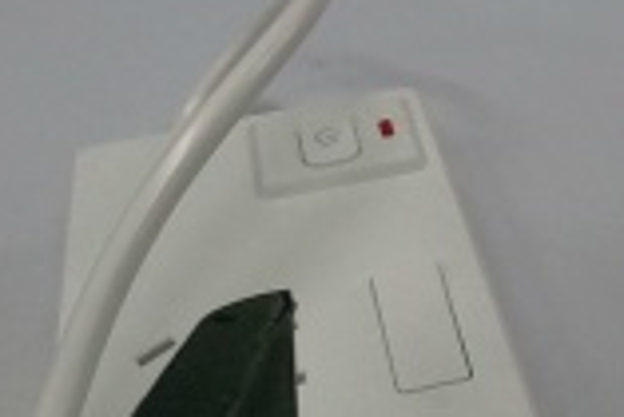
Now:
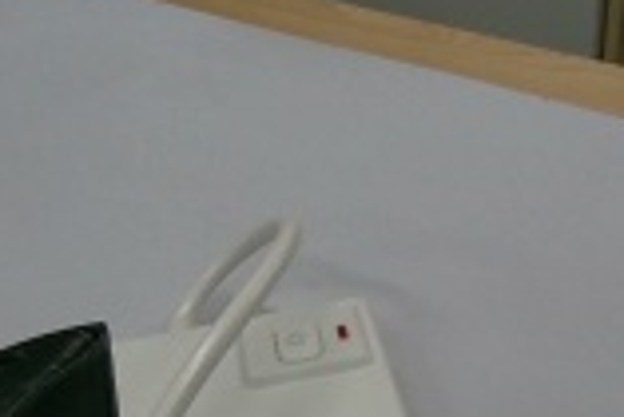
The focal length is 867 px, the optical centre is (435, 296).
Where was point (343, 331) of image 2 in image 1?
[388, 127]
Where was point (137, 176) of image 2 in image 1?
out of view
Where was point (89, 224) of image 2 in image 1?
[80, 18]
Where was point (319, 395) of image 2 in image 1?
[355, 206]
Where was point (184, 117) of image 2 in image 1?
out of view
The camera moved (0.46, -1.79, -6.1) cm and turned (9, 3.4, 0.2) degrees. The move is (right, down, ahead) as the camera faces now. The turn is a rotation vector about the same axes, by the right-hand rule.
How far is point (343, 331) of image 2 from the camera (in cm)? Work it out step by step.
In image 1: (388, 127)
Lens distortion: small
Without the rotation = (388, 127) rotated by (-9, -3.4, -0.2) degrees = (337, 265)
Parallax in y = 265 − 331 = -66 px
Pixels from centre = 265 − 296 = -31 px
Depth = (focal length × move down − pixels from centre × move ahead) ÷ parallax = (867 × (-1.79) − (-31) × (-6.1)) ÷ (-66) = (-1551.93 − 189.1) ÷ (-66) = -1741.03 ÷ (-66) = 26.4 cm
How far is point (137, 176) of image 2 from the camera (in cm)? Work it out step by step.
In image 1: out of view, so can't triangulate
Depth by eye ≈ 38.4 cm
